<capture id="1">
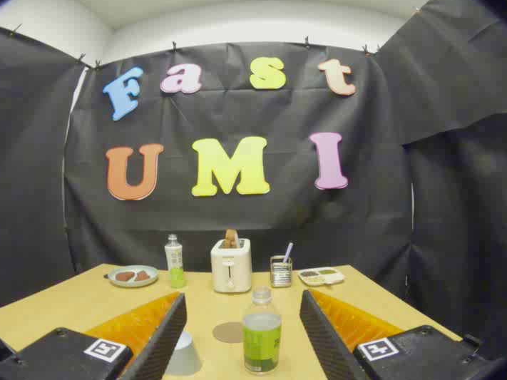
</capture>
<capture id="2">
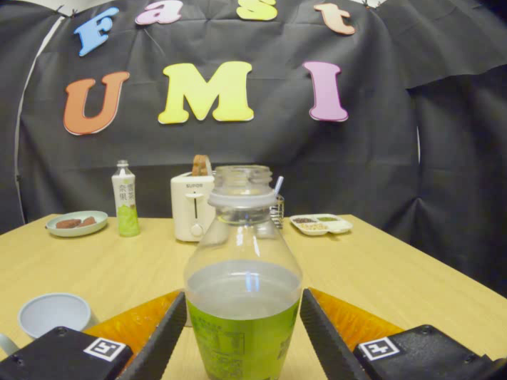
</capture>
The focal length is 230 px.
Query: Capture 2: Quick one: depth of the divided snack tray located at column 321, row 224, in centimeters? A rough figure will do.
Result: 60 centimetres.
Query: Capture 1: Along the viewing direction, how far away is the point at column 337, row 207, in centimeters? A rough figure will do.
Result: 99 centimetres.
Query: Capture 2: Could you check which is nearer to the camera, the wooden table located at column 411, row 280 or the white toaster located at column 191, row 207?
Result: The wooden table.
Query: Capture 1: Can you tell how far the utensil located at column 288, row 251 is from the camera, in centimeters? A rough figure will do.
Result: 81 centimetres.
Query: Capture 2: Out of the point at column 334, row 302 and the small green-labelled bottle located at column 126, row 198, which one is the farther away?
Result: The small green-labelled bottle located at column 126, row 198.
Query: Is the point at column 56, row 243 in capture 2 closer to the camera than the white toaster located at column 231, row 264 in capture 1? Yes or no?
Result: Yes.
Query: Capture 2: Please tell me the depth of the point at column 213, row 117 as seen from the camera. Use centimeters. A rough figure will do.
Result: 76 centimetres.
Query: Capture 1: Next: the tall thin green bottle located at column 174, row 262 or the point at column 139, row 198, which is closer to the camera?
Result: The tall thin green bottle located at column 174, row 262.
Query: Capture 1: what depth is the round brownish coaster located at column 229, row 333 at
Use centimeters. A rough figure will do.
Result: 41 centimetres.
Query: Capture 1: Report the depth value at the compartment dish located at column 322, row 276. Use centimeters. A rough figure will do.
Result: 74 centimetres.
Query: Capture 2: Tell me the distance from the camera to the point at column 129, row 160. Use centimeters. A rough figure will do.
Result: 73 centimetres.
